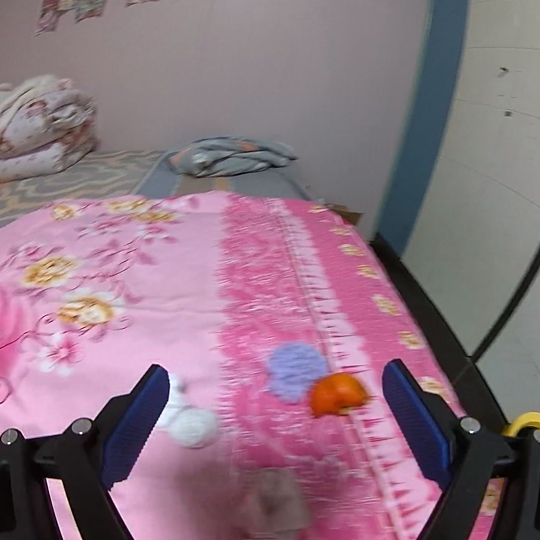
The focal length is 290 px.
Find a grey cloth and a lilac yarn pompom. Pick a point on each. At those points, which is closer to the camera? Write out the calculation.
Grey cloth: at (206, 157), depth ~ 96.0 cm
Lilac yarn pompom: at (294, 365), depth ~ 26.7 cm
Depths: 26.7 < 96.0
Closer to the camera: lilac yarn pompom
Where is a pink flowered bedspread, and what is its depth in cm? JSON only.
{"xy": [55, 314], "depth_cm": 29.7}
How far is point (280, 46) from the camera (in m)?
1.123
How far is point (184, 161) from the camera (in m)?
0.972
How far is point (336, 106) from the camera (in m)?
1.346
